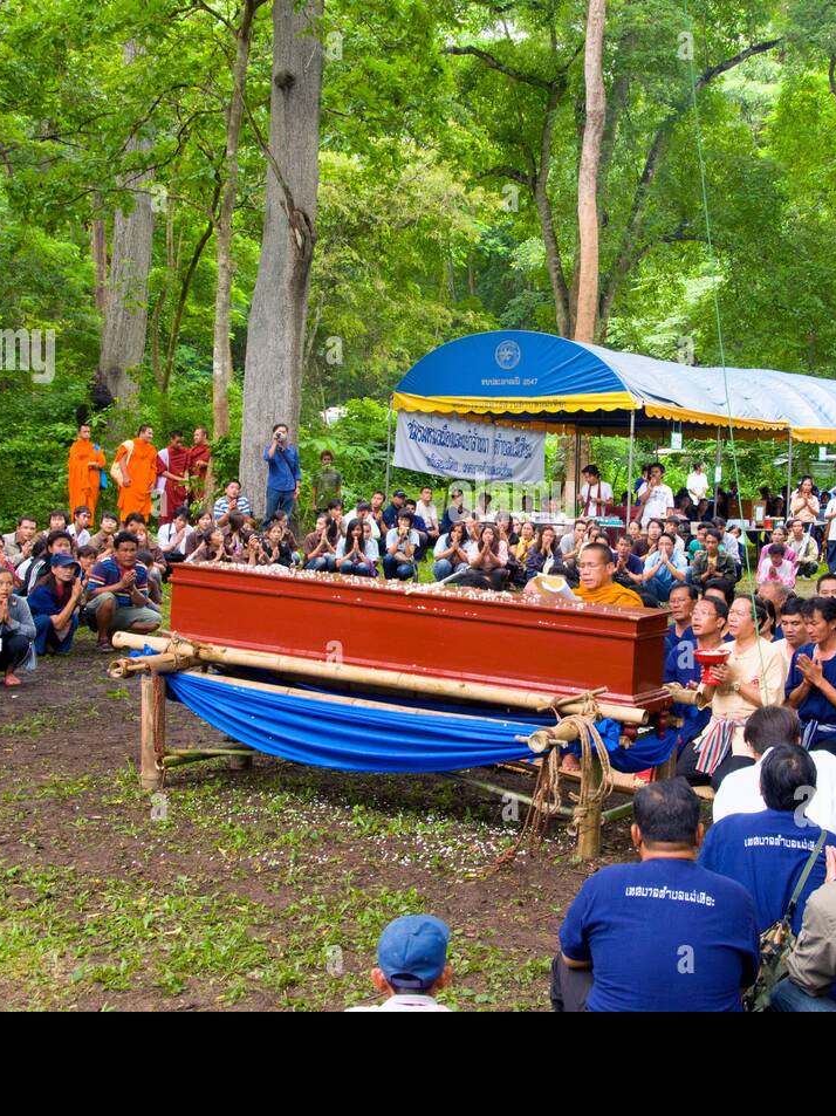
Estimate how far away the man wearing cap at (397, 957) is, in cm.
306.8
